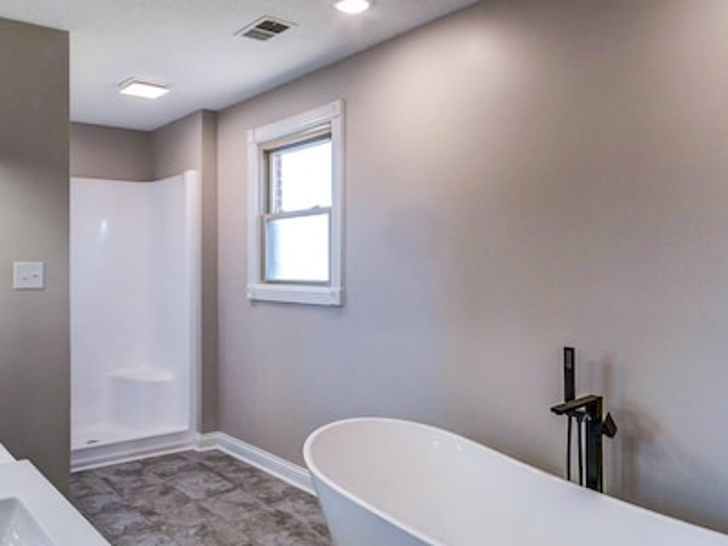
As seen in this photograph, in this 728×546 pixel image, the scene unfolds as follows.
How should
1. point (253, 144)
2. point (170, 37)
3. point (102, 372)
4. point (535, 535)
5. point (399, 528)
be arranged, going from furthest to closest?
point (102, 372) → point (253, 144) → point (170, 37) → point (535, 535) → point (399, 528)

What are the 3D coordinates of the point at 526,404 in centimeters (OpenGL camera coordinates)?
(64, -52, -256)

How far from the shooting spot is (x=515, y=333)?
260cm

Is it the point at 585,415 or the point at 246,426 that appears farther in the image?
the point at 246,426

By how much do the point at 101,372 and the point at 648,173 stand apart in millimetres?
4128

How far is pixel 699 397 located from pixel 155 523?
8.29 ft

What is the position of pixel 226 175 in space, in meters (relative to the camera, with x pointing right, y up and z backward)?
(-0.98, 0.69, -4.28)

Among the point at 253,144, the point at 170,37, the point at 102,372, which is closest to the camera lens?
the point at 170,37

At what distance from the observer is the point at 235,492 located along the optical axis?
3.57m

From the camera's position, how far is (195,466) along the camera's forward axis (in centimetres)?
401

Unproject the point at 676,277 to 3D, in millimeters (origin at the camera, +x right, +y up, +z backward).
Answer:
(1016, -10, -2123)

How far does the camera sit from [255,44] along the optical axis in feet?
10.2

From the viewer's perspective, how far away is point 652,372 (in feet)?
7.19

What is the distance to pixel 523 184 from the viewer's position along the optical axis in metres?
2.55

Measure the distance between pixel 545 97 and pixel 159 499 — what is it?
287cm

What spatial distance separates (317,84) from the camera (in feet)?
11.6

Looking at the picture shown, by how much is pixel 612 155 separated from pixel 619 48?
38cm

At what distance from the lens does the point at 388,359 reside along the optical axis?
3.18 meters

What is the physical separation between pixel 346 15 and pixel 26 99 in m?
1.54

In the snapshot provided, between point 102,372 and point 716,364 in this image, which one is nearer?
point 716,364

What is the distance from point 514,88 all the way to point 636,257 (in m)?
0.85

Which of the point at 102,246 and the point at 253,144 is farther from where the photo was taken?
the point at 102,246

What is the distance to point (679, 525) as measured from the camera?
1.89m
